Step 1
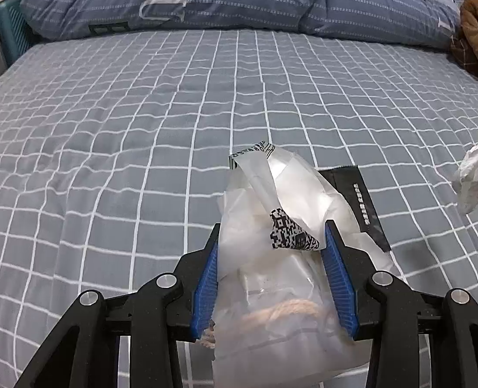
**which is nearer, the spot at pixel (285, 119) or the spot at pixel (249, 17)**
I'd say the spot at pixel (285, 119).

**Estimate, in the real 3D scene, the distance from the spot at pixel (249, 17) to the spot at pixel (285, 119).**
It's about 469 mm.

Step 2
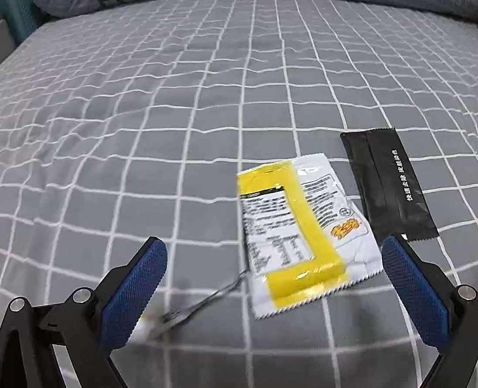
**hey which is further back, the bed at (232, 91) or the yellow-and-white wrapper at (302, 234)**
The farther one is the bed.

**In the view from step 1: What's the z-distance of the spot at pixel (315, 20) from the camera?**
That's 630 mm.

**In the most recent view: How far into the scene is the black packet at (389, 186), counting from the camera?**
Roughly 189 mm.

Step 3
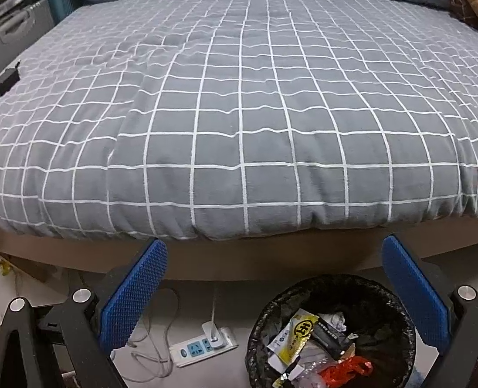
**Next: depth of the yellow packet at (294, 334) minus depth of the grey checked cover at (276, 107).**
183 mm behind.

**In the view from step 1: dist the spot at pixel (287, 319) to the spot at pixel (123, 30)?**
Around 903 mm.

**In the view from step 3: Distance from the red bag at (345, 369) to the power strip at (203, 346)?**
Somewhere around 331 mm.

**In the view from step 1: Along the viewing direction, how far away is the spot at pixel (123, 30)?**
I'd estimate 680 mm.

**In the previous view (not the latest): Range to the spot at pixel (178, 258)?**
177 mm or so.

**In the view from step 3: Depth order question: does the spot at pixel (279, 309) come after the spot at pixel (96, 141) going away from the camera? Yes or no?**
yes

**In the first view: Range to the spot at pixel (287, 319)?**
Around 86 mm.

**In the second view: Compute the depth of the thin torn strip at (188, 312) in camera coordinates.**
I'd estimate 152 mm.

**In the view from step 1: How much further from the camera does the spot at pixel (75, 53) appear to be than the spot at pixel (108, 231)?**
My estimate is 365 mm.

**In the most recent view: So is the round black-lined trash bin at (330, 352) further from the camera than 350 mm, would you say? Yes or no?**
yes

